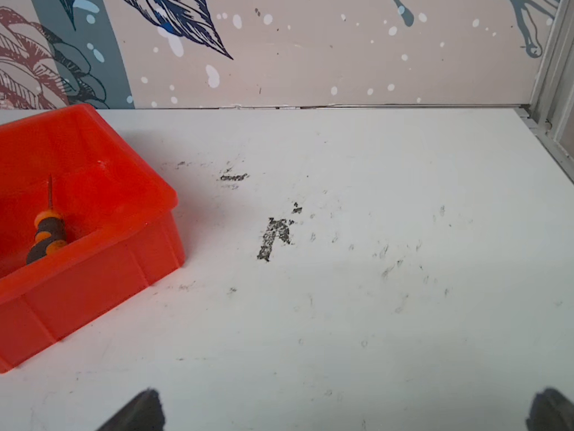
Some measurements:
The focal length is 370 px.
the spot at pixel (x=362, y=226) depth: 31cm.
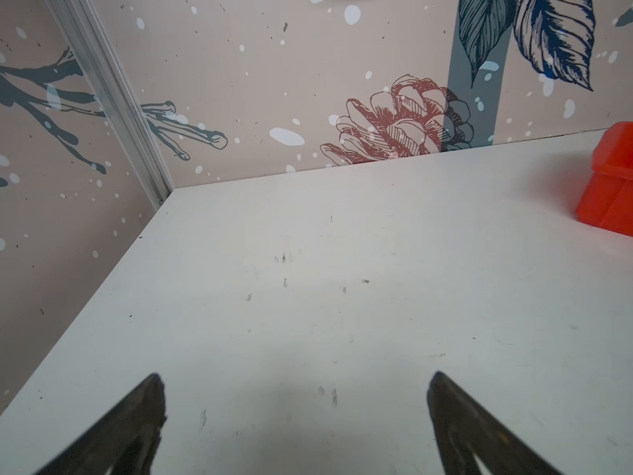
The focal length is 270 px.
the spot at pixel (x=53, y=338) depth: 31cm.
